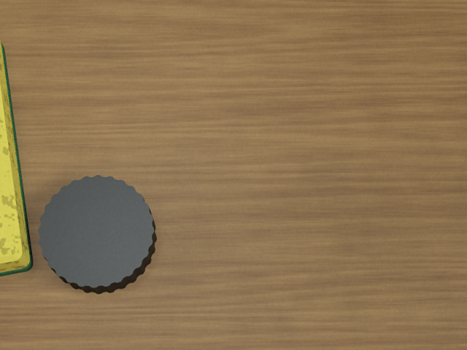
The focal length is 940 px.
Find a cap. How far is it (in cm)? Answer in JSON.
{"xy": [98, 234], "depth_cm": 38.0}
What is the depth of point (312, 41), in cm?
42.1
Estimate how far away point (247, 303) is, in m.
0.387
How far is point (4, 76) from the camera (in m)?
0.405
